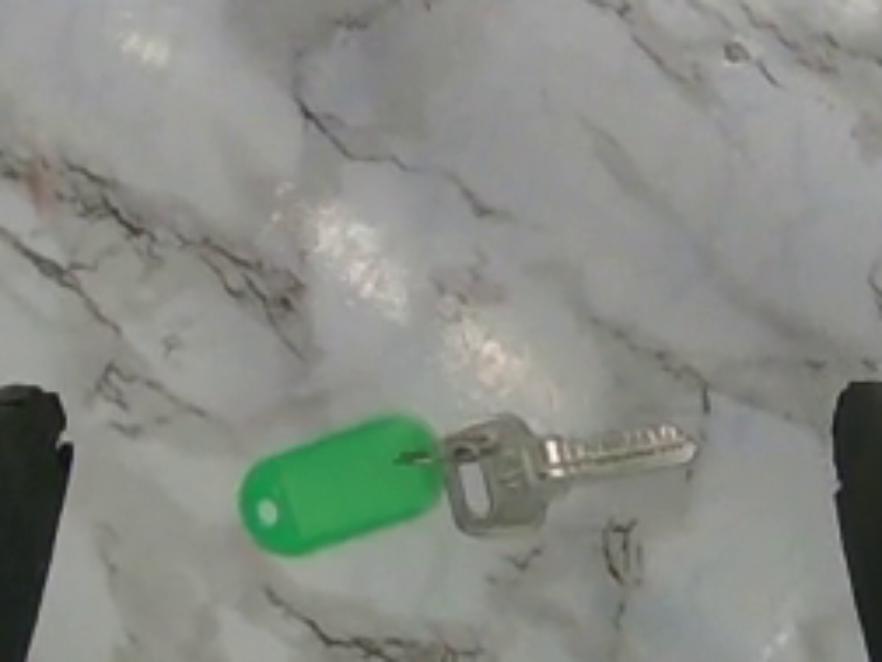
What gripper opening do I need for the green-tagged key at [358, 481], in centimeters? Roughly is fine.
2 centimeters
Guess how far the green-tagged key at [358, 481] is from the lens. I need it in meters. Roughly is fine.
0.29 meters
